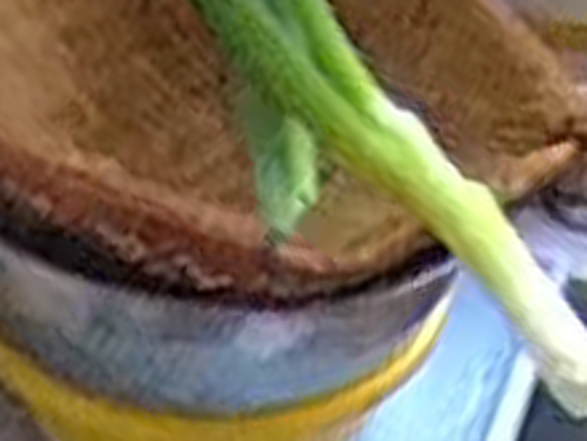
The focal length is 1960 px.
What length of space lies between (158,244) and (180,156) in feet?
0.37

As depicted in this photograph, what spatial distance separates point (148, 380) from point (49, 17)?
0.18 m

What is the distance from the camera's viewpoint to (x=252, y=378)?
0.77m

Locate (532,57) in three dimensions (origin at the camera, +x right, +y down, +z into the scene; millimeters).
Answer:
(104, -71, 846)

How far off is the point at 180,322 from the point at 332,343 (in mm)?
62

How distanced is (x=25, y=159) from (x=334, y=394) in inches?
6.53

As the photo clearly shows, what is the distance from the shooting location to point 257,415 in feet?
2.58

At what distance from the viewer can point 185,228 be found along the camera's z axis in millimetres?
701

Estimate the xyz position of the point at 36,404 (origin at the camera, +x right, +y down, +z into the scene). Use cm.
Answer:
(-10.5, 7.5, 81.3)

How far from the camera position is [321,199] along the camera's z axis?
0.81m

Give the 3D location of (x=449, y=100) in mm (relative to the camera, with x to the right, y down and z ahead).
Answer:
(69, -53, 859)

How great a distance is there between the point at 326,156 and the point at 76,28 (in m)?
0.14

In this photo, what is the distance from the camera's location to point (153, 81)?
0.85m

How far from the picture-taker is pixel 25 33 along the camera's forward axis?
0.85 meters

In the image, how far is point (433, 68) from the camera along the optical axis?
867mm

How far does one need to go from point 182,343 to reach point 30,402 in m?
0.09

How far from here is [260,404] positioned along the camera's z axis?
781 mm

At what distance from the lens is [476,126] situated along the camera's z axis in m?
0.84
